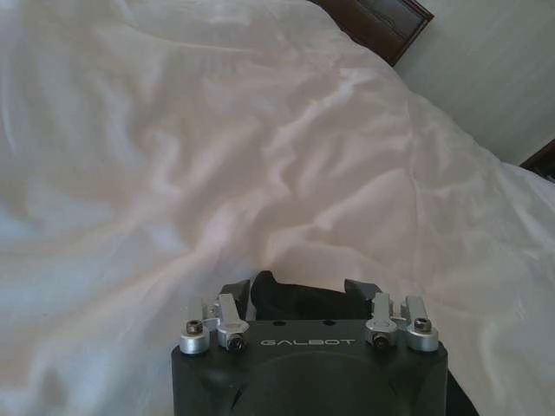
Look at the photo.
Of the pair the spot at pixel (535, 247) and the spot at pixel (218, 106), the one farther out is the spot at pixel (535, 247).
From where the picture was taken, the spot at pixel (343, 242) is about 32.2 cm away.
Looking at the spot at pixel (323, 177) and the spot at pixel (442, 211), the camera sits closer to the spot at pixel (323, 177).
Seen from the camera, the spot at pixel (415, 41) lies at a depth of 279.8 cm.
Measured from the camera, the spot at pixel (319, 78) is 65.4 cm away.
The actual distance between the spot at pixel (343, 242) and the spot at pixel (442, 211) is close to 28.0 cm.
